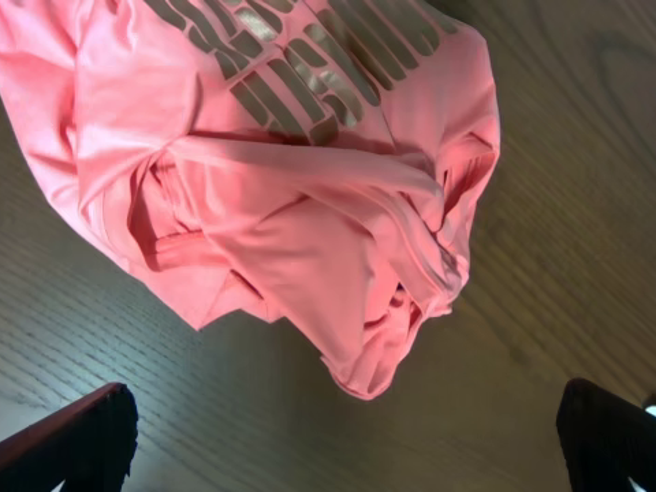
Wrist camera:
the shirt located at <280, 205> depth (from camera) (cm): 27
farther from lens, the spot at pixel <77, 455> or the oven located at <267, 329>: oven not found
